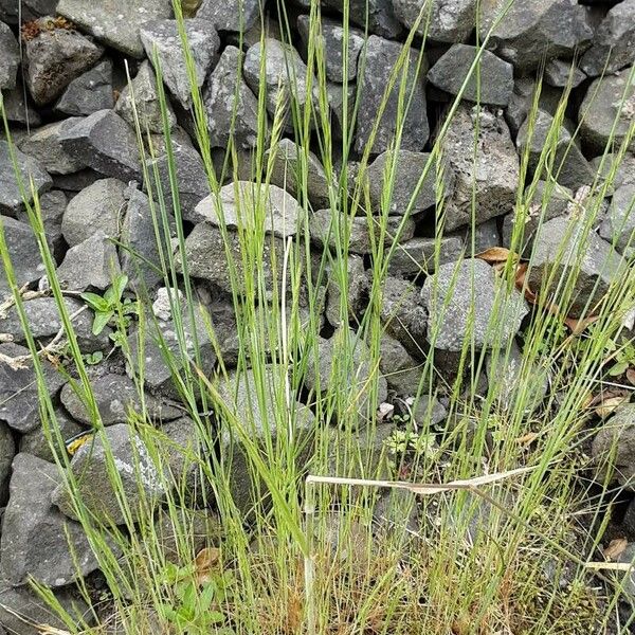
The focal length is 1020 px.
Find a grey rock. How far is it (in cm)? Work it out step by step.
Position in the image: (257, 429)
Edge pixels: (247, 516), (266, 366)
Apparent span = √((266 − 247)² + (516 − 366)²) = 151 px
True span ≈ 13.0 cm
Distance from the camera = focal length × true span / apparent span = 1020 × 13.0 / 151 = 87.8 cm
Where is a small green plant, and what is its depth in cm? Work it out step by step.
Position in the image: (110, 304)
Edge pixels: (92, 331), (127, 276)
Apparent span = √((127 − 92)² + (331 − 276)²) = 65 px
True span ≈ 5.9 cm
Distance from the camera = focal length × true span / apparent span = 1020 × 5.9 / 65 = 92.6 cm
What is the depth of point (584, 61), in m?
1.05
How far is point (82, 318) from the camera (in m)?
0.93
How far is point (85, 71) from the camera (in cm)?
101.6
